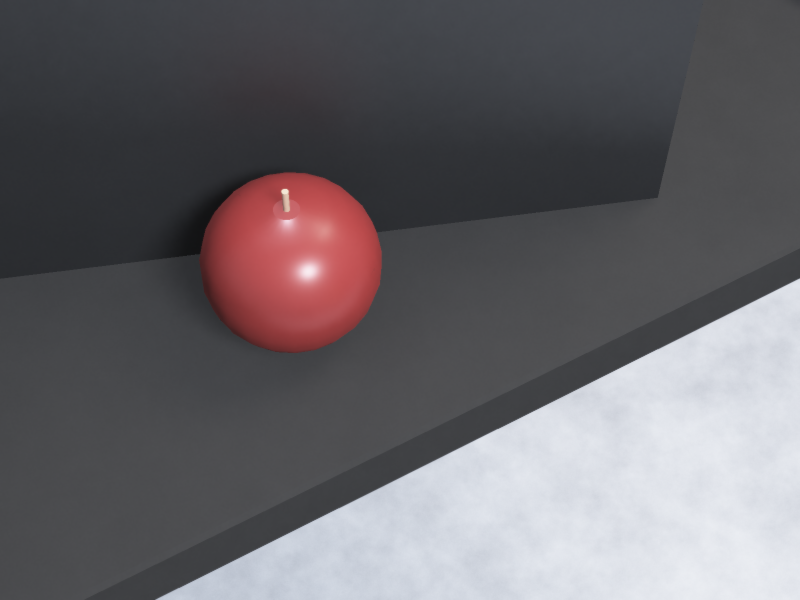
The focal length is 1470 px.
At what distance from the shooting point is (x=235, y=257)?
532 millimetres

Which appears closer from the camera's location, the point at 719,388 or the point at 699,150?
the point at 699,150

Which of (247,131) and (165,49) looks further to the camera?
(247,131)

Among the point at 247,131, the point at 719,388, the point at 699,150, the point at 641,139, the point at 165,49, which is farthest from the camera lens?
the point at 719,388

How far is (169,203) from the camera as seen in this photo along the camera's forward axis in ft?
1.89

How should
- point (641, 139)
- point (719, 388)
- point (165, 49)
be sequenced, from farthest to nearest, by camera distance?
point (719, 388)
point (641, 139)
point (165, 49)

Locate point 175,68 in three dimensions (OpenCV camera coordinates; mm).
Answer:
(-79, -82, 517)

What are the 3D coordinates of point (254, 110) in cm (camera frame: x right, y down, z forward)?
(-5.4, -7.0, 54.0)

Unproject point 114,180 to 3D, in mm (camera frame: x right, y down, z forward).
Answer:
(-109, -46, 559)

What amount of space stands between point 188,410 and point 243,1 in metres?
0.16

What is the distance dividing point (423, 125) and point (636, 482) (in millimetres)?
842

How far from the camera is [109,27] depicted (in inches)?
19.56

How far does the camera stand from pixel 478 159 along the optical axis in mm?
583

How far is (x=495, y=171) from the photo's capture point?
59.1 cm

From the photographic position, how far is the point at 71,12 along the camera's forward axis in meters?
0.49

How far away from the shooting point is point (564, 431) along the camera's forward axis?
4.510ft

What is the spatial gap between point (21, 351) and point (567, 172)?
9.05 inches

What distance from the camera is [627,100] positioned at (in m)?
0.57

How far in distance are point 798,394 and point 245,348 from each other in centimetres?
93.8

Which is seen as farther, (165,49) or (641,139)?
(641,139)

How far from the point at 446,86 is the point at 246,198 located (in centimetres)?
8.5

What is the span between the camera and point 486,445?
1.36 metres

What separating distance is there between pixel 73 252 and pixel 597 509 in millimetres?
827
